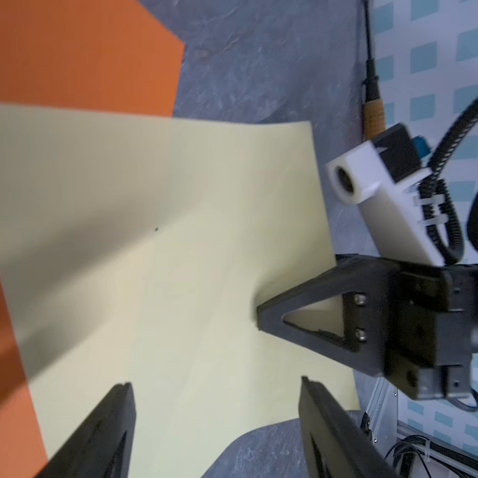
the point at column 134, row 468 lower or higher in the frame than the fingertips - Lower.
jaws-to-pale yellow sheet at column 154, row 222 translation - Left 0.027 metres, up 0.037 metres, forward 0.059 metres.
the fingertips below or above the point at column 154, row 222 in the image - Below.
